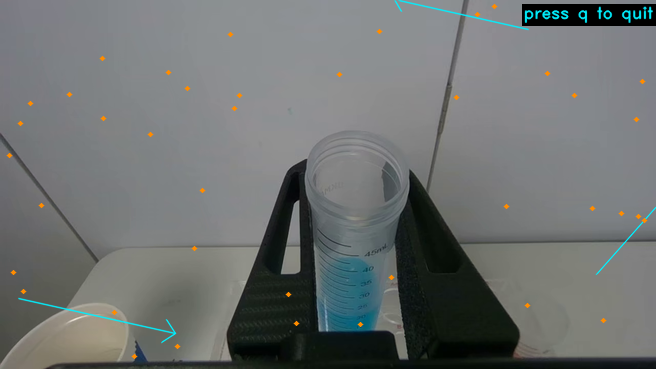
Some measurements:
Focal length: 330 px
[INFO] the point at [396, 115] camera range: 11.0 in
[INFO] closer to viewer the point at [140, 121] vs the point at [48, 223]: the point at [140, 121]
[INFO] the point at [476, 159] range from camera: 12.1 in
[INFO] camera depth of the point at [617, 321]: 12.7 in
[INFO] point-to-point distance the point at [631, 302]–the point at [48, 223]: 25.9 in
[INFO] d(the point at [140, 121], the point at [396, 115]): 8.8 in
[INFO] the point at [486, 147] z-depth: 11.8 in
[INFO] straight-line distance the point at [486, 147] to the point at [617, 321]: 8.8 in
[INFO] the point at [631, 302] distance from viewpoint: 13.4 in
